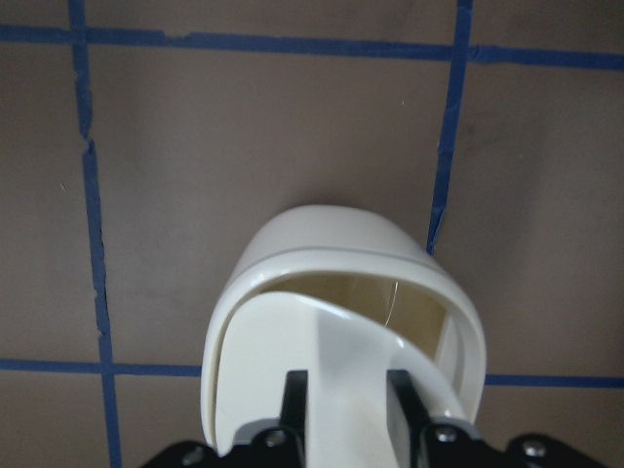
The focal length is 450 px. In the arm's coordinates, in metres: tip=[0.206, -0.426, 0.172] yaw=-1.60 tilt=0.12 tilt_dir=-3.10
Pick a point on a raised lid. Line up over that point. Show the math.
Raised lid: pixel (335, 342)
Going straight down, the gripper lands at: (345, 381)
Gap right in the picture: about -0.003 m
Gap up in the picture: about 0.015 m
Picture right, in the arm's axes = (cos(yaw), sin(yaw)) = (cos(-1.60), sin(-1.60)) = (-0.029, -1.000)
Picture up, in the arm's axes = (-sin(yaw), cos(yaw)) = (1.000, -0.029)
Move = gap right * picture right + gap up * picture up = -0.003 * (-0.029, -1.000) + 0.015 * (1.000, -0.029) = (0.015, 0.003) m
Target = tip + move = (0.206, -0.426) + (0.015, 0.003) = (0.221, -0.423) m
Distance to move = sqrt(0.015^2 + 0.003^2) = 0.015 m
Already lined up (within 0.02 m)? 0.015 < 0.02, so yes
